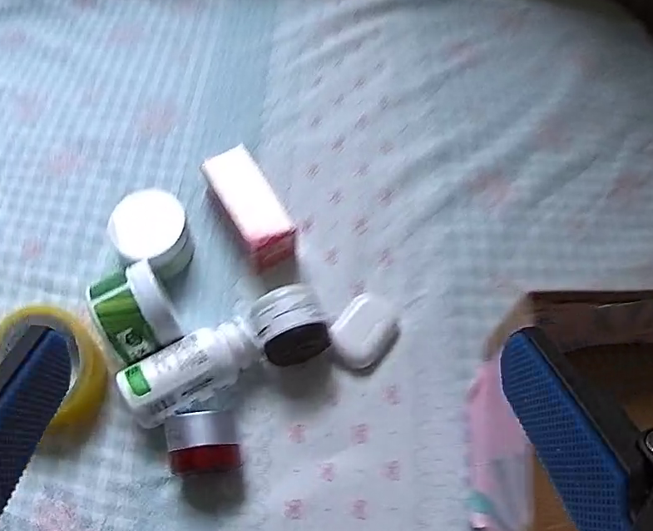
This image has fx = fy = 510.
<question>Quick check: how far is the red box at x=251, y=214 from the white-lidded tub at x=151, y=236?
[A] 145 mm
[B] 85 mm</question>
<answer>[B]</answer>
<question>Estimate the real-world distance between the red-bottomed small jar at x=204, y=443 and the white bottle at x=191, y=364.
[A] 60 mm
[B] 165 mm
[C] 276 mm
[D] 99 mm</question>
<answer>[A]</answer>
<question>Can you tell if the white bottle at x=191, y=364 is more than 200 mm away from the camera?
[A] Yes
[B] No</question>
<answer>[A]</answer>
